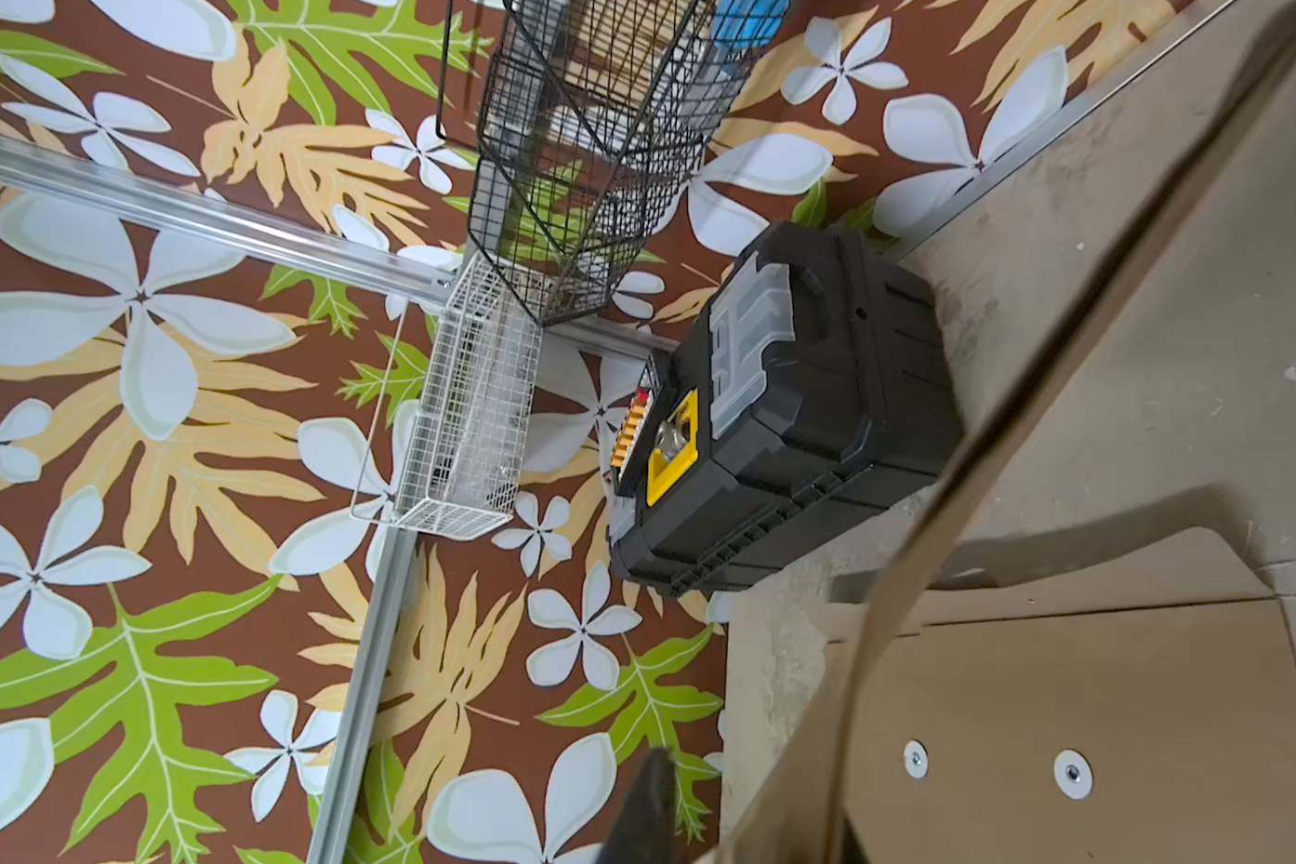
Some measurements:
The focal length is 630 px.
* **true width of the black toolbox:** 237 mm
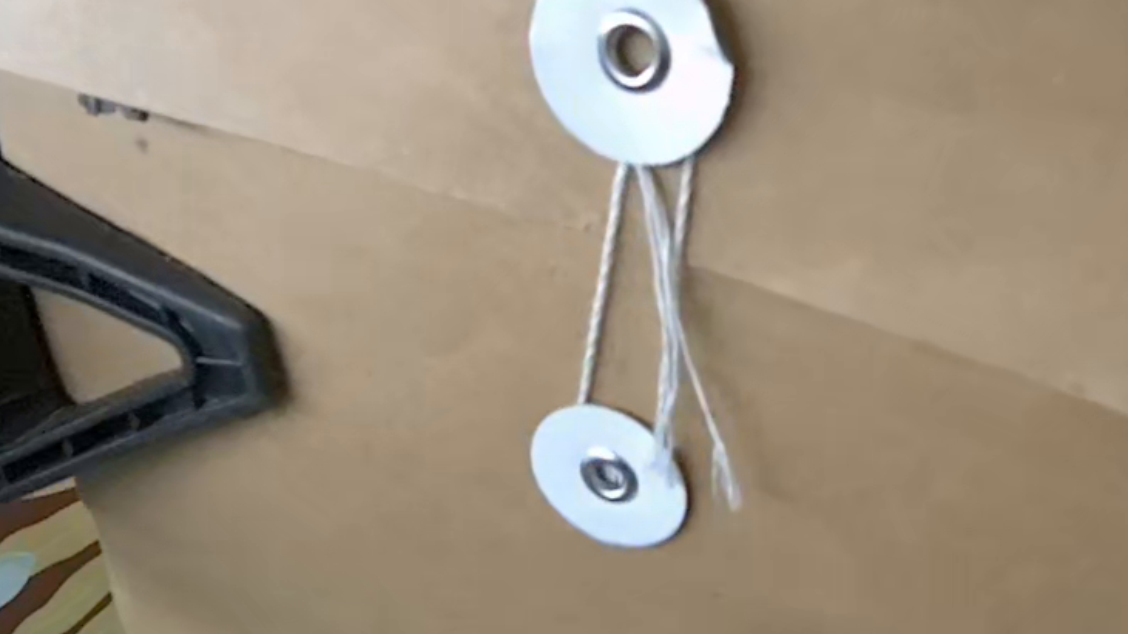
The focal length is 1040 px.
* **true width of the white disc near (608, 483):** 22 mm
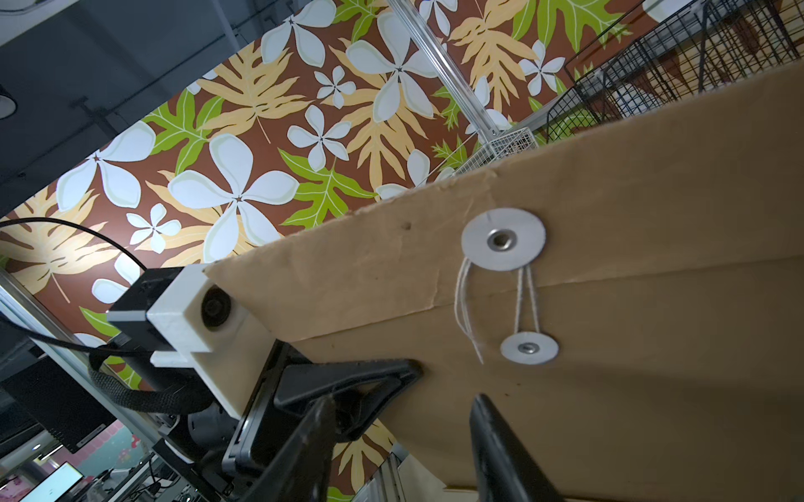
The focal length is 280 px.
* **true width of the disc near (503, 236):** 25 mm
